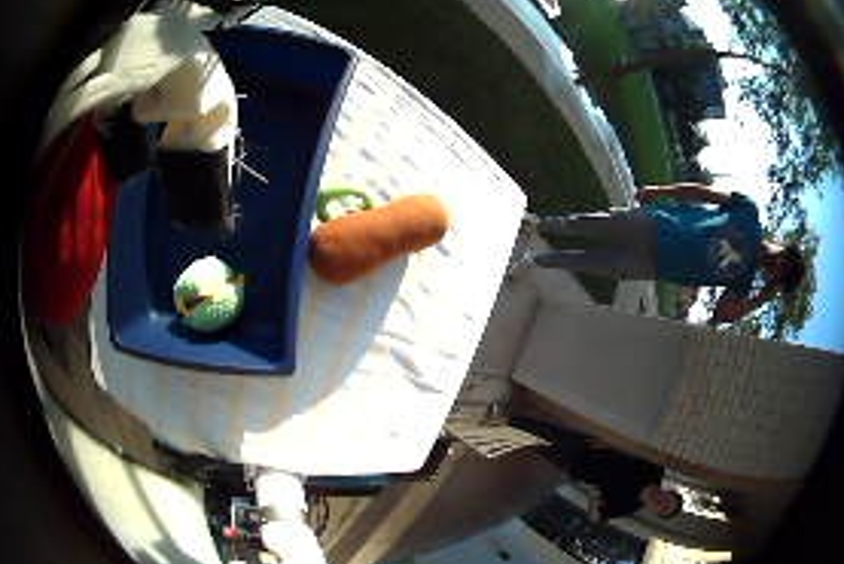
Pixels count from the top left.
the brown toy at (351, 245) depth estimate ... 9.8 inches
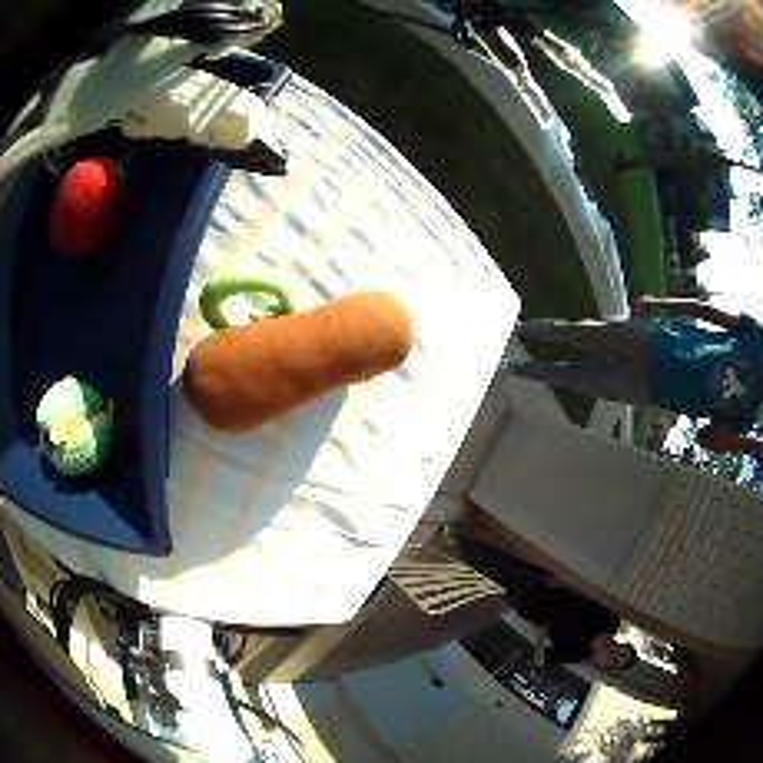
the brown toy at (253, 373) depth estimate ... 6.1 inches
